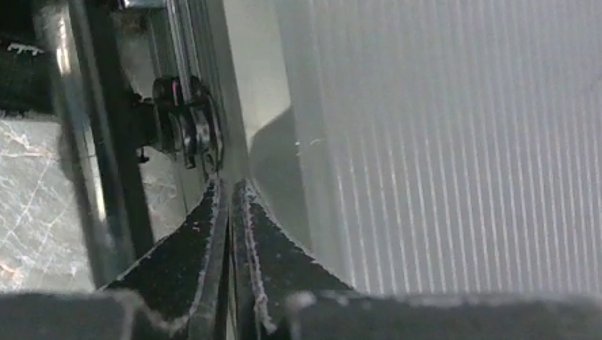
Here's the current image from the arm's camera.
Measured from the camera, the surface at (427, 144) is 19.9 cm away.
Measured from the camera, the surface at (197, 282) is 8.2 cm away.
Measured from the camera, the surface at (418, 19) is 19.0 cm away.
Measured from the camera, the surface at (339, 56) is 17.9 cm away.
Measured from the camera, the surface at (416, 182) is 19.9 cm away.
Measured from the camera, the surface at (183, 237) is 10.1 cm away.
